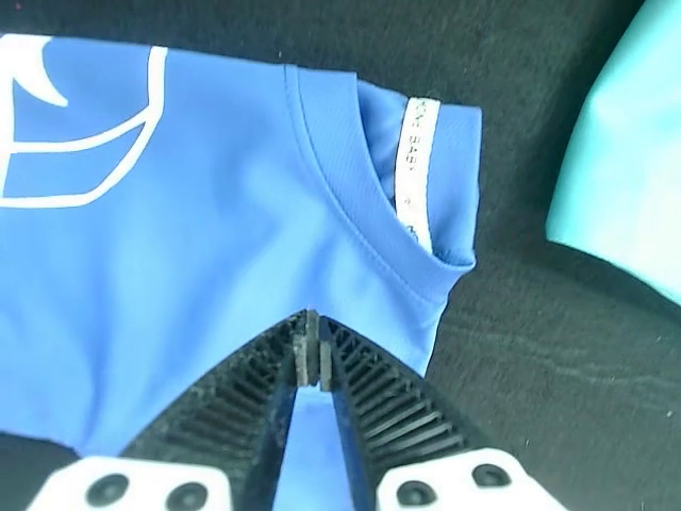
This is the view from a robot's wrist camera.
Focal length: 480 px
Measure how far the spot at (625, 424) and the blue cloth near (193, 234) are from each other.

215 millimetres.

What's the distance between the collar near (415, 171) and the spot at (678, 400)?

172 millimetres.

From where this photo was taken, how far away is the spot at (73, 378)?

198 millimetres.

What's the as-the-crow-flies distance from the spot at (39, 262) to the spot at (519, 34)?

207 millimetres.

